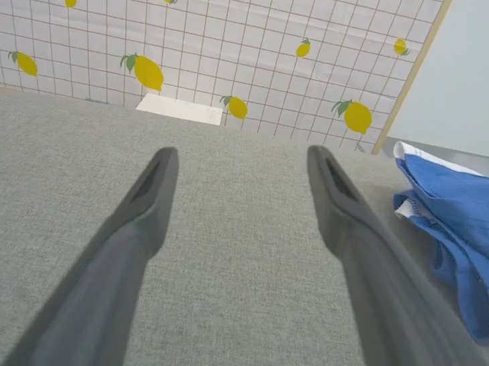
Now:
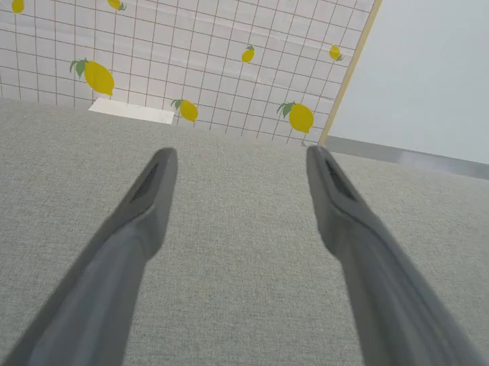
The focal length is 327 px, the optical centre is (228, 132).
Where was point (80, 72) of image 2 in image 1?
[130, 67]
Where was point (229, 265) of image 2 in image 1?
[317, 313]
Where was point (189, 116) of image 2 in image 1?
[238, 113]
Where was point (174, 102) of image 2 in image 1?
[223, 98]
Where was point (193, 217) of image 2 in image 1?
[269, 247]
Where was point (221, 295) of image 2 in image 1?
[311, 354]
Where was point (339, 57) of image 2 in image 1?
[405, 52]
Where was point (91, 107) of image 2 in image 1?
[140, 105]
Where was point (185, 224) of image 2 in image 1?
[260, 256]
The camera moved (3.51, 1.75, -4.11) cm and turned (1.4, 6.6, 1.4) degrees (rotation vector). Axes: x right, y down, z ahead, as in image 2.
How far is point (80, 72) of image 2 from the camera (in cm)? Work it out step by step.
Match in image 1: (130, 67)
Lens distortion: small
With the camera's turn undone = (130, 67) rotated by (-1.4, -6.6, -1.4) degrees = (86, 76)
Disparity in x = 86 - 80 = 6 px, too small to triangulate
Estimated depth ≈ 89.5 cm
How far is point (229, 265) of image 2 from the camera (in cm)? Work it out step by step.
Match in image 1: (317, 313)
Lens distortion: small
With the camera's turn undone = (317, 313) rotated by (-1.4, -6.6, -1.4) degrees = (283, 317)
Disparity in x = 283 - 229 = 54 px
Pixels from centre = 283 - 228 = 55 px
Depth = (focal length * move right - pixels from centre * move ahead) / disparity = (327 * 3.51 - 55 * (-4.11)) / 54 = (1147.77 - (-226.05)) / 54 = 1373.82 / 54 = 25.4 cm
